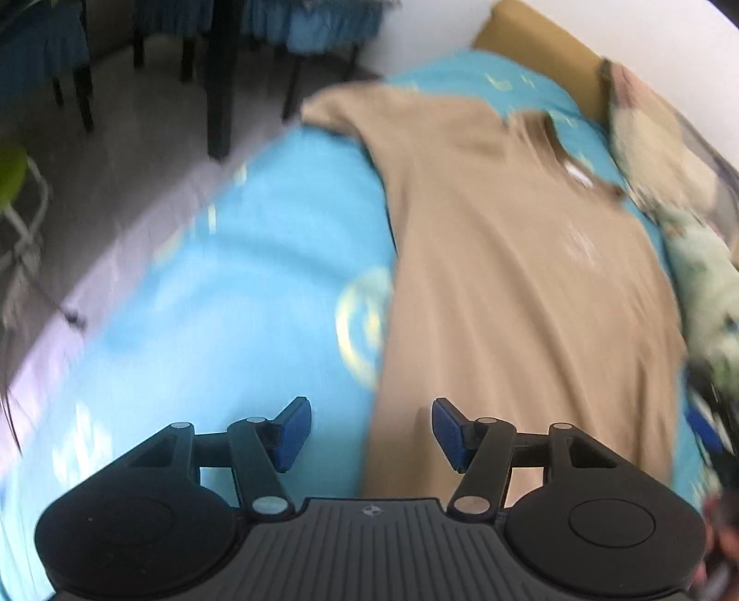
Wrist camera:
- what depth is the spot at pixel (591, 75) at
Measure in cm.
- About 57.1cm
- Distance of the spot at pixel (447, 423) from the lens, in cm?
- About 12.4cm
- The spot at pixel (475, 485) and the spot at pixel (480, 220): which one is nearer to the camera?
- The spot at pixel (475, 485)
